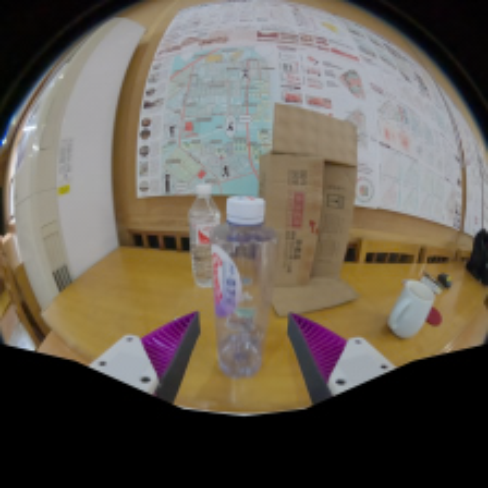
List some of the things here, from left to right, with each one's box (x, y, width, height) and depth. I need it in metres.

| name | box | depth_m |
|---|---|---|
| clear plastic bottle | [187, 185, 33, 103] | 0.374 |
| clear plastic bottle | [211, 196, 66, 181] | 0.149 |
| cardboard box | [259, 105, 98, 211] | 0.346 |
| wooden chair | [357, 240, 63, 24] | 0.571 |

